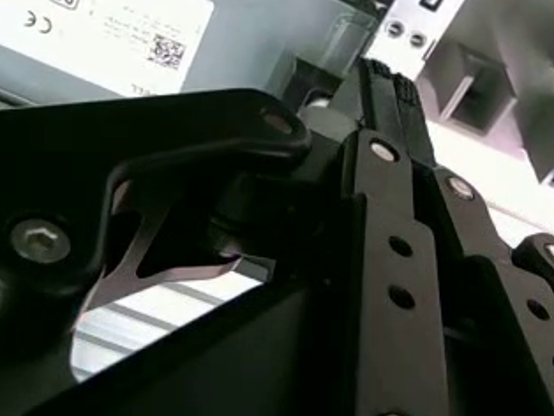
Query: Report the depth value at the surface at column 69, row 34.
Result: It's about 0.216 metres away.
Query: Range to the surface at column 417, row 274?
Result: I'd say 0.090 metres.
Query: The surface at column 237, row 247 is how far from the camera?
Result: 0.113 metres or so.
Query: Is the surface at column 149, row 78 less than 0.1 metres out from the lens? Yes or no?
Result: No.
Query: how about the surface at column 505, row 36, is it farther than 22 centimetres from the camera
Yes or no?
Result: Yes.
